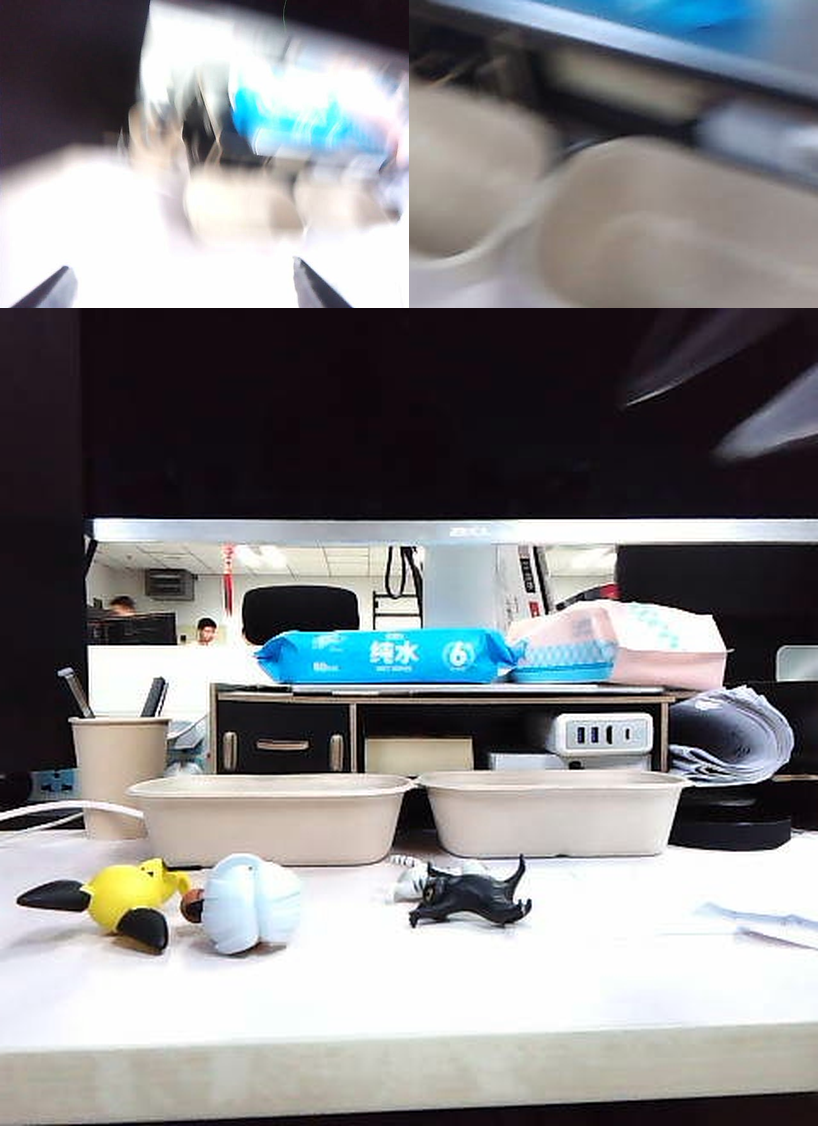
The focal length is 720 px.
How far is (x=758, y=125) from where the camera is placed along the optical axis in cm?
36.5

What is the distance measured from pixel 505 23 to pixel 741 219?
16.1cm

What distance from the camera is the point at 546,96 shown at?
0.422 m

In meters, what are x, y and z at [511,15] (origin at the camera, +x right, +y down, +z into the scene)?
(-0.053, -0.073, 0.376)

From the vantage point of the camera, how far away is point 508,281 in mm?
401

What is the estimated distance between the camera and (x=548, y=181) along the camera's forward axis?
39.0 centimetres

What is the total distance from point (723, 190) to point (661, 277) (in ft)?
0.186

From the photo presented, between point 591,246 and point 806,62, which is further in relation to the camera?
point 591,246

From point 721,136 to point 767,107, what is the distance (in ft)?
0.185

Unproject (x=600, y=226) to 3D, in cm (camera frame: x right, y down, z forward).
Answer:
(-0.7, 4.0, 40.4)

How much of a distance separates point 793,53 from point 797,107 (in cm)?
2.5

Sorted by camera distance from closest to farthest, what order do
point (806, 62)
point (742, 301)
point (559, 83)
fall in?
point (806, 62), point (742, 301), point (559, 83)

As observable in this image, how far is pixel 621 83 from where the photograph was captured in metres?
0.405

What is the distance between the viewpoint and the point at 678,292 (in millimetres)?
385

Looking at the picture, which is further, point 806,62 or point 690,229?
point 690,229

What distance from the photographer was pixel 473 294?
397mm

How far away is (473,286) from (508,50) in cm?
13.3

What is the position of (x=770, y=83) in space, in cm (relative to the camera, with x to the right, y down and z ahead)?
(6.8, -3.1, 32.5)

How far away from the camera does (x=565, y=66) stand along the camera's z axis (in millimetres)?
409

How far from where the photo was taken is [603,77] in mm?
406

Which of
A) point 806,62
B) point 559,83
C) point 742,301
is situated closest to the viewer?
point 806,62

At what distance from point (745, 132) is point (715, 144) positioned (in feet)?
0.078

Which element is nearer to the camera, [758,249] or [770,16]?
[770,16]
